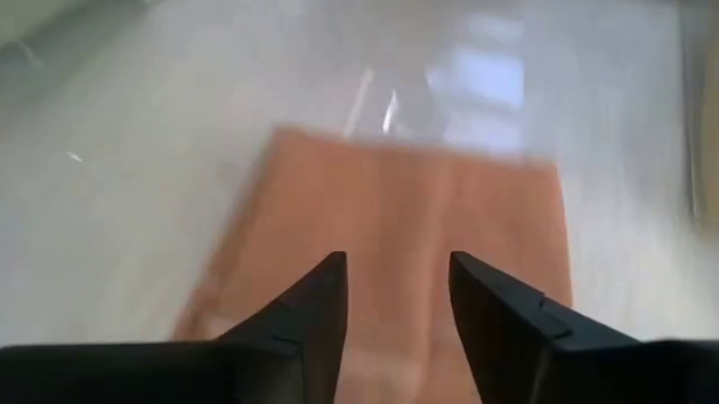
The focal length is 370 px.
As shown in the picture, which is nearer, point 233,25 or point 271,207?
point 271,207

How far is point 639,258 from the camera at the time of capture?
0.574 feet

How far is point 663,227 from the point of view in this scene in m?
0.18

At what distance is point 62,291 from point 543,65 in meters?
0.29

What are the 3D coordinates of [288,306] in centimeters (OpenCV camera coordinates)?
(-1.3, 2.0, 7.0)

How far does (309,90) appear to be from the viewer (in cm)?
22.4

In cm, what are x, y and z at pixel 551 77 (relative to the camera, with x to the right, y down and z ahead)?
(12.2, -7.9, 23.1)

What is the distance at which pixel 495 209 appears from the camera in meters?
0.19

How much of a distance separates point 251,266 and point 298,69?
0.421 feet

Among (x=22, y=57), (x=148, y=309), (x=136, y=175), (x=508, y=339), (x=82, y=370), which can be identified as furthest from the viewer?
(x=22, y=57)

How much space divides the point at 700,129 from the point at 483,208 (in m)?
0.14

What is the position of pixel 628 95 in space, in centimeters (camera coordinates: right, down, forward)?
(16.6, -6.6, 22.4)

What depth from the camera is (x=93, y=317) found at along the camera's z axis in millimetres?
162

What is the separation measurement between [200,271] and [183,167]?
0.198 feet

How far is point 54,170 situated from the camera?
197 mm

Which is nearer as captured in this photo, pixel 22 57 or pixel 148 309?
pixel 148 309

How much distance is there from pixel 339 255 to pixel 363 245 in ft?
0.26

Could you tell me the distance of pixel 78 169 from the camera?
7.76 inches

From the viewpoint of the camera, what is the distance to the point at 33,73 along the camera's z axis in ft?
0.75

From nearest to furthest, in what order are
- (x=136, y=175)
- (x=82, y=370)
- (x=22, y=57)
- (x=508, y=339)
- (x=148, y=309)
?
(x=82, y=370) < (x=508, y=339) < (x=148, y=309) < (x=136, y=175) < (x=22, y=57)

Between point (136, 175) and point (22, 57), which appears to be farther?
point (22, 57)

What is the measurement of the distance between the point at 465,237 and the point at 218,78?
174 mm

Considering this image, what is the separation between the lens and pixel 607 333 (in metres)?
0.06
